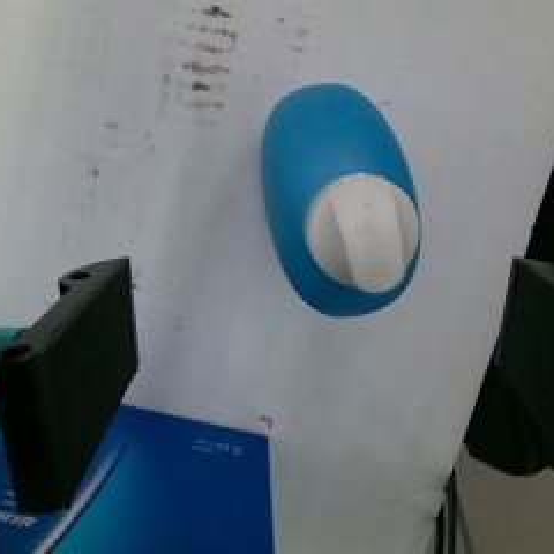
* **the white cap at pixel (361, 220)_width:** 1.3 inches
